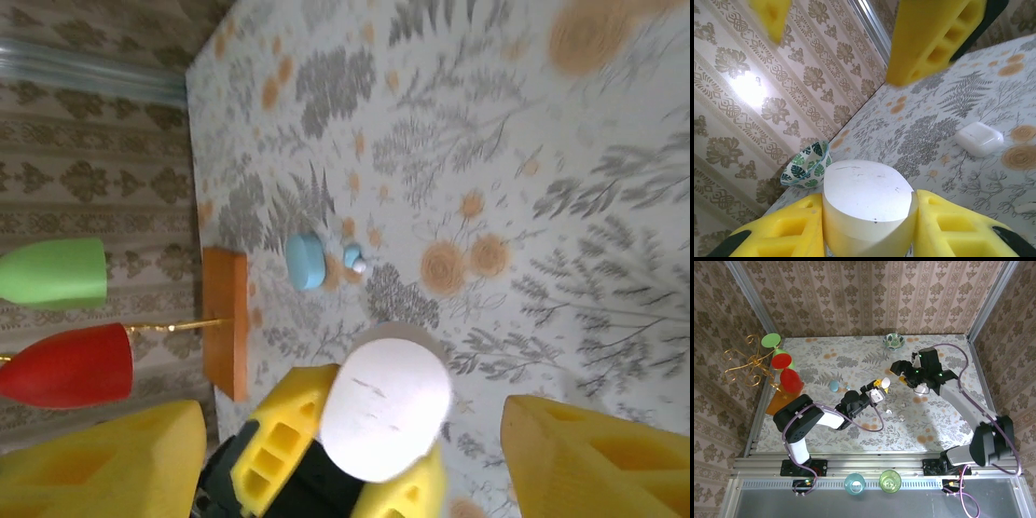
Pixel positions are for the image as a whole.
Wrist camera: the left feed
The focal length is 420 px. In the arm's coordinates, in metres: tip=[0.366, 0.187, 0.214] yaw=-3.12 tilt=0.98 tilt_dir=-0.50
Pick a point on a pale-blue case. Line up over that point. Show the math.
Pale-blue case: at (308, 262)
Spot straight below the gripper: (656, 319)
Offset right in the picture ≈ -0.285 m
Offset up in the picture ≈ 0.028 m
Picture right, in the arm's axes = (cos(yaw), sin(yaw)) = (cos(-3.12), sin(-3.12)) = (-1.000, -0.022)
Picture up, in the arm's axes = (-sin(yaw), cos(yaw)) = (0.022, -1.000)
Move = offset right × picture right + offset up × picture up = -0.285 × (-1.000, -0.022) + 0.028 × (0.022, -1.000) = (0.286, -0.022) m
New position = tip + move = (0.366, 0.187) + (0.286, -0.022) = (0.652, 0.165) m
Length of the move = √(0.286² + (-0.022)²) = 0.287 m
Lined up already (within 0.02 m)? 0.287 ≥ 0.02, so no
